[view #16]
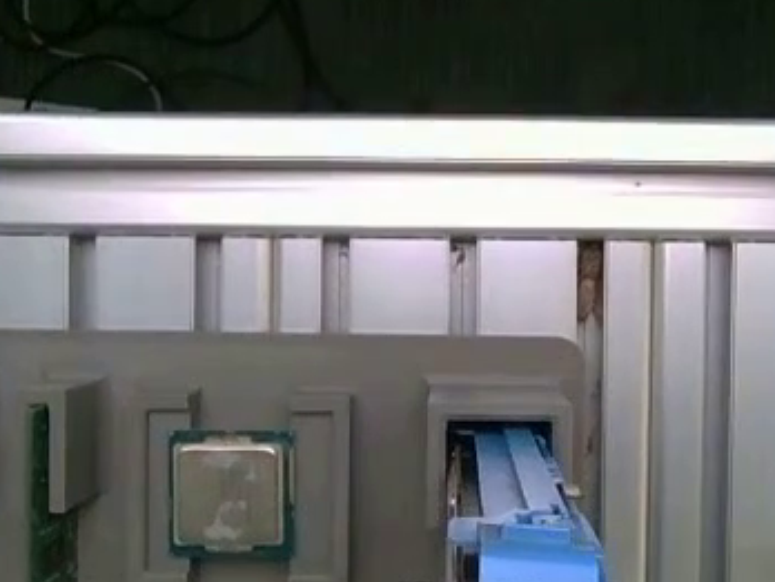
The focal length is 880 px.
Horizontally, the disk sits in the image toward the right.
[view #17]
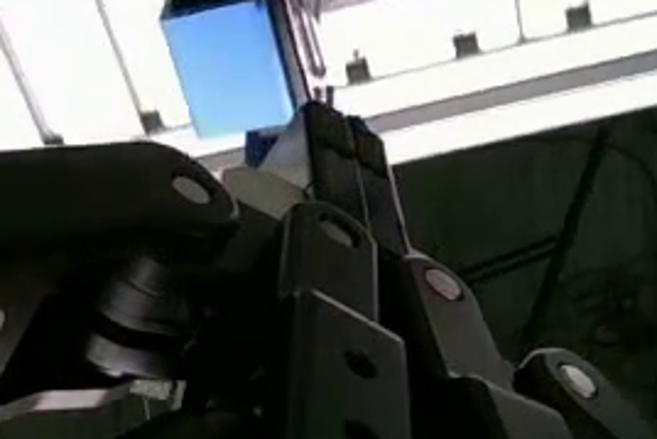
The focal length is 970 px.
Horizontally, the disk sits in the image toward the left.
